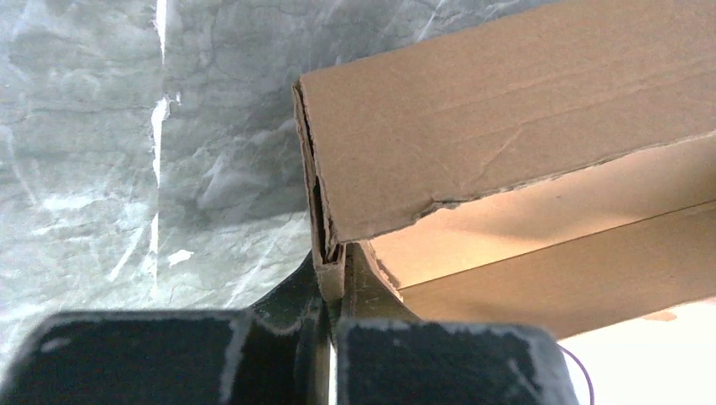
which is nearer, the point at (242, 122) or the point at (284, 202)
point at (242, 122)
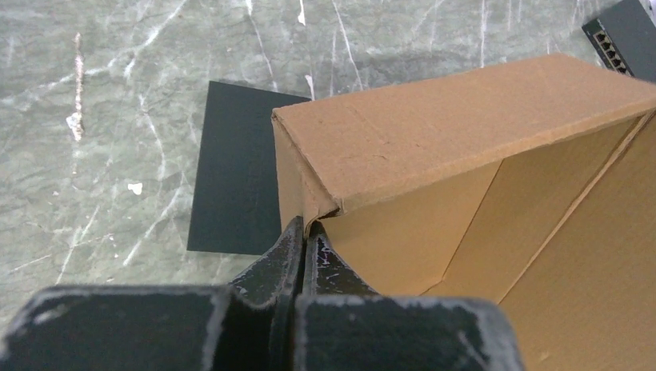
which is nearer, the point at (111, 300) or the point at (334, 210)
point at (111, 300)
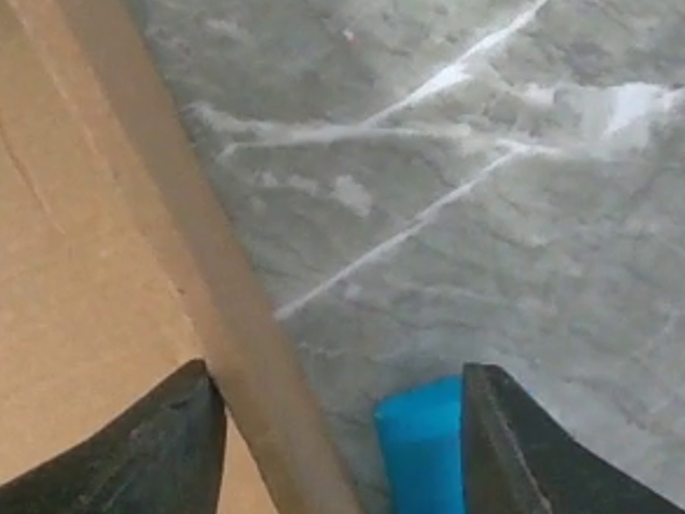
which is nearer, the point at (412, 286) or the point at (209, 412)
point at (209, 412)
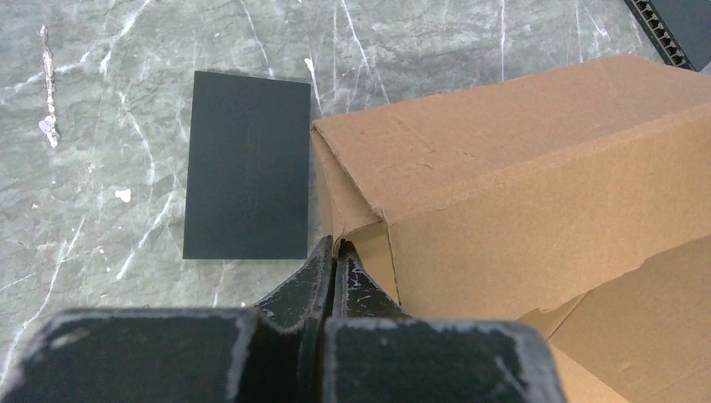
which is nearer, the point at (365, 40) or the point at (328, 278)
point at (328, 278)
